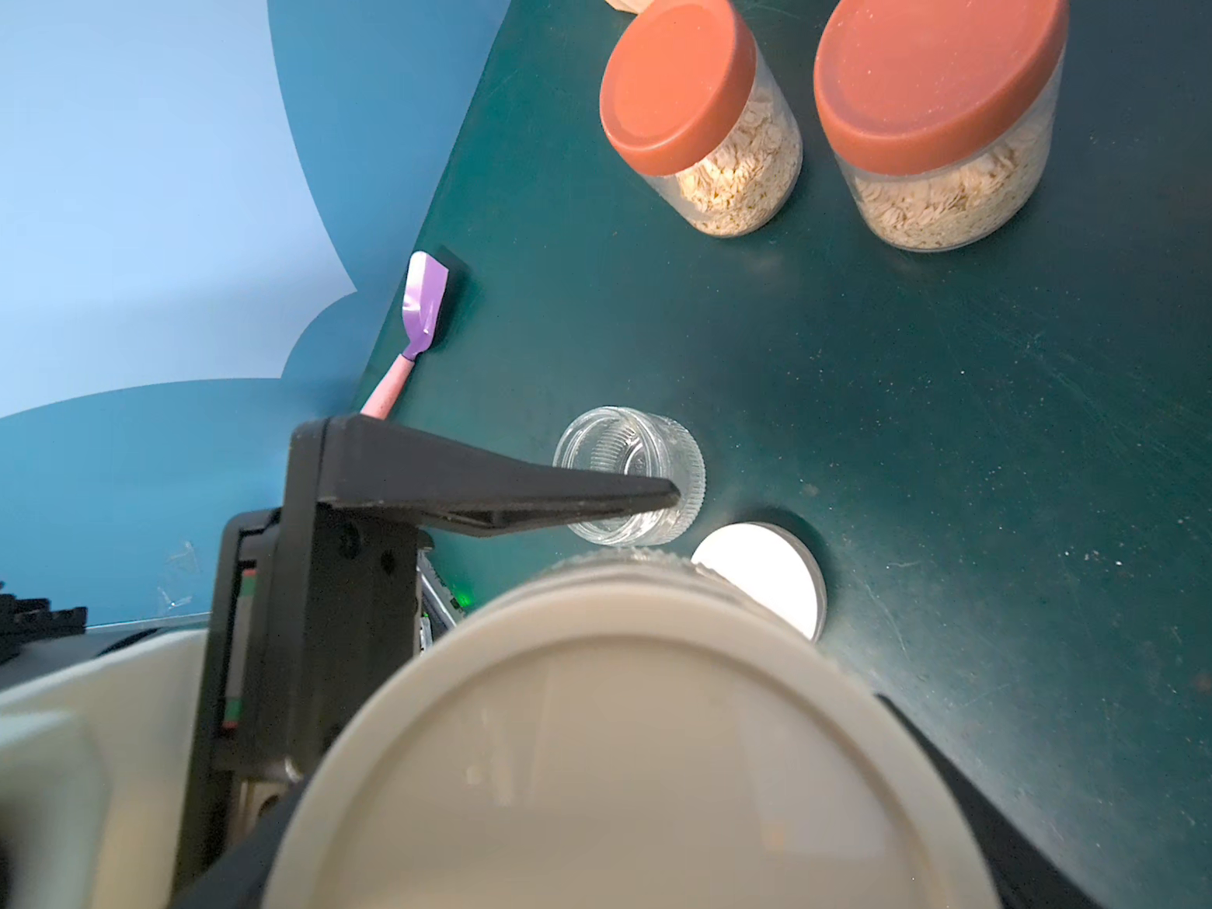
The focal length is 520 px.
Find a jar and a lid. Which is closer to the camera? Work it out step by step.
Jar: at (696, 114), depth ~ 24.9 cm
Lid: at (929, 72), depth ~ 18.9 cm
Compare the depths: 18.9 < 24.9
Closer to the camera: lid
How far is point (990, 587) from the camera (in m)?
0.252
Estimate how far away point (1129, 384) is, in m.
0.231
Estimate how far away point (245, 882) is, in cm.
6.1
